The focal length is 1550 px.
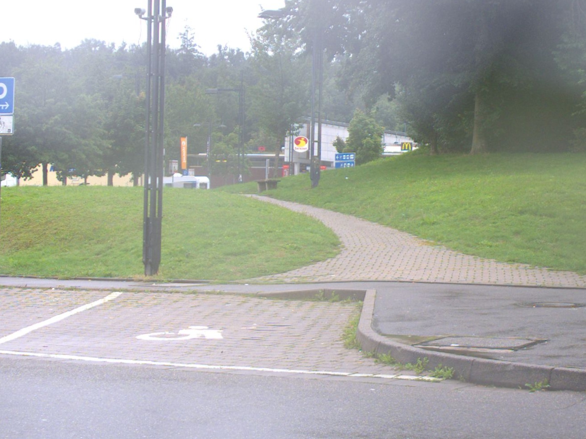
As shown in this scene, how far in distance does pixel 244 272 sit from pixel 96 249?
459cm

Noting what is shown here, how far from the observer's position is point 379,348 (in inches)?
540

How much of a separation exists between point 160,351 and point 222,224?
12.6 metres

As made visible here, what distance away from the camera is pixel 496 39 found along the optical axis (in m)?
46.3

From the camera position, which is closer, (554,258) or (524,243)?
(554,258)

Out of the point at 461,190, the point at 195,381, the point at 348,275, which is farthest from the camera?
the point at 461,190

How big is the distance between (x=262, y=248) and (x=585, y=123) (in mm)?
24778

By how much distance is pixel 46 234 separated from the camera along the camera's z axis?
2821cm

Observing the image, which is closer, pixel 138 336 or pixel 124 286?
pixel 138 336

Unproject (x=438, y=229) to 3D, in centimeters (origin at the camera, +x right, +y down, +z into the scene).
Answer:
(274, 19, 2926)

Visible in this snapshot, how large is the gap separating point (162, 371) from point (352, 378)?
165 centimetres

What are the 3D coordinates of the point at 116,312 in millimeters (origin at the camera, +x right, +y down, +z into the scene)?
(-2093, 1097, 18395)

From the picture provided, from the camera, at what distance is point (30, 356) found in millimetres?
14185

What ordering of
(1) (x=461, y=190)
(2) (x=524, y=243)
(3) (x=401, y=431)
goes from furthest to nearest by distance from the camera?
(1) (x=461, y=190), (2) (x=524, y=243), (3) (x=401, y=431)

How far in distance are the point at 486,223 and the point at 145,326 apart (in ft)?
42.7

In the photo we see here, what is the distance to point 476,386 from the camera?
468 inches

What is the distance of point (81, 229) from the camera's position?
92.0 ft

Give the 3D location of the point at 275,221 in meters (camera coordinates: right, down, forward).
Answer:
(-0.30, 0.03, 27.62)

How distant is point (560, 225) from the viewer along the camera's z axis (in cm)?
2802

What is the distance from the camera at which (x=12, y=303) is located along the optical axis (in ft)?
65.1

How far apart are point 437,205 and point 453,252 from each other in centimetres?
873

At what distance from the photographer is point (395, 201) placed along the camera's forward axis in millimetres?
36887

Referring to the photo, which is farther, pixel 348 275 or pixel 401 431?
pixel 348 275
